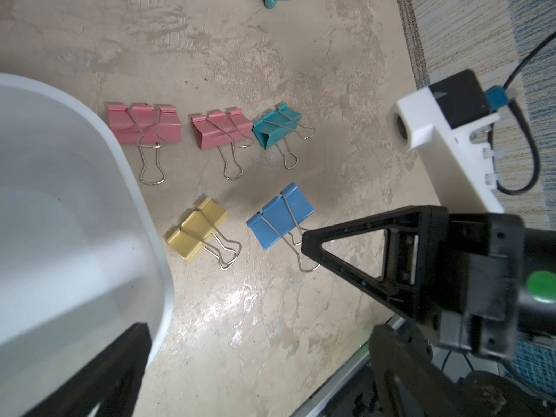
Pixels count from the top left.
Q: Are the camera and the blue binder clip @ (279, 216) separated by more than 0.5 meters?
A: no
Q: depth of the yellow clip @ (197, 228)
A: approximately 0.193 meters
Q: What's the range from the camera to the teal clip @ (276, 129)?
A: approximately 0.232 meters
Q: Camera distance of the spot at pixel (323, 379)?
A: approximately 0.275 meters
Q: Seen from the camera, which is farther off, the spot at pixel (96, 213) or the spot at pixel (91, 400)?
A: the spot at pixel (96, 213)
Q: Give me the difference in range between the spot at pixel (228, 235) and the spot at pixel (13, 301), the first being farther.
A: approximately 0.081 meters
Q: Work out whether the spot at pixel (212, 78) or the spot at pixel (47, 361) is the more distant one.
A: the spot at pixel (212, 78)
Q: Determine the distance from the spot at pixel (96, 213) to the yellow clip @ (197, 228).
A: approximately 0.073 meters
